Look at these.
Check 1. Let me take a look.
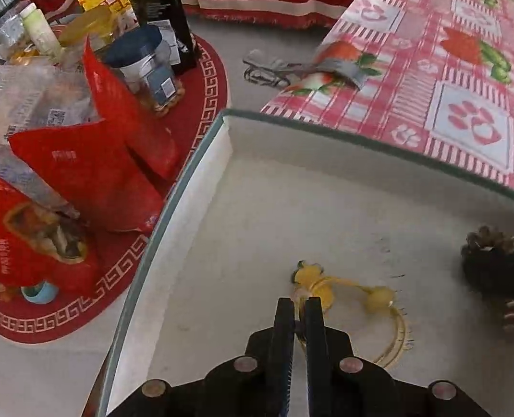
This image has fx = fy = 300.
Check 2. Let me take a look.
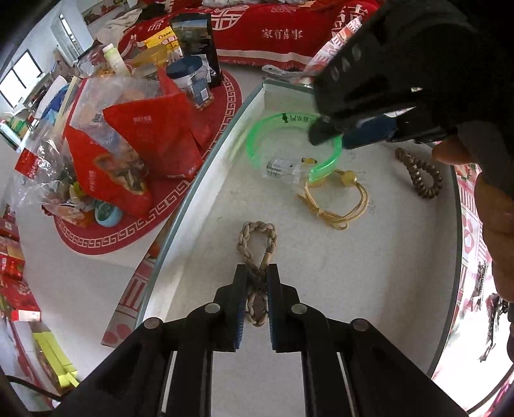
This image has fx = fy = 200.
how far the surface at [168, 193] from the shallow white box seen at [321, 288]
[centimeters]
36.5

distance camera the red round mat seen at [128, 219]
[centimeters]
37.4

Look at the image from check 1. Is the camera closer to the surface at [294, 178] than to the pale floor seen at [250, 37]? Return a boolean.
True

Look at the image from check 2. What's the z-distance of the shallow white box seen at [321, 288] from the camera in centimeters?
12.5

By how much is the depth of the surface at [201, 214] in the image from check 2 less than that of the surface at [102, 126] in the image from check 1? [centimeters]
8.9

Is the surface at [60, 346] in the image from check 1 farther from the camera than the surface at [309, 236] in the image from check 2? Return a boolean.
True

